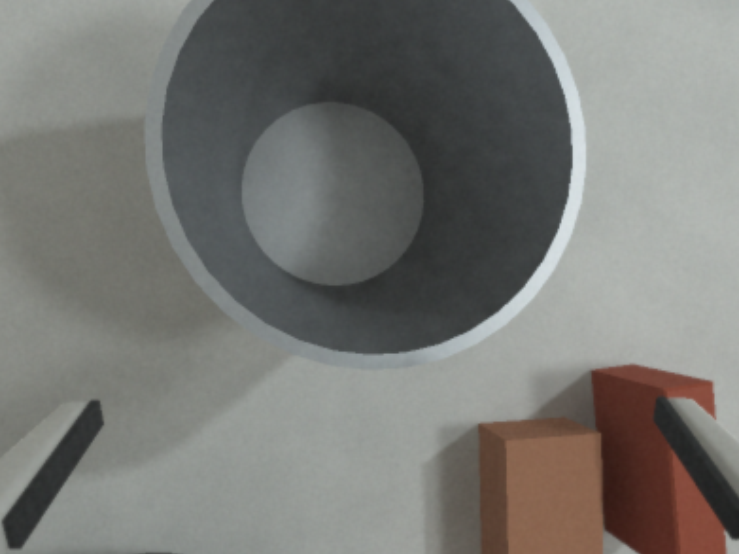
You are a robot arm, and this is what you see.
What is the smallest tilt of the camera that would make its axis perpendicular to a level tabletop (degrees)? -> 9 deg
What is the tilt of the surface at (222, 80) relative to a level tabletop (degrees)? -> 80 deg
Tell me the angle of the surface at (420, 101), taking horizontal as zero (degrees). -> 80 deg
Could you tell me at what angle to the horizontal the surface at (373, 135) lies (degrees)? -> 0 deg
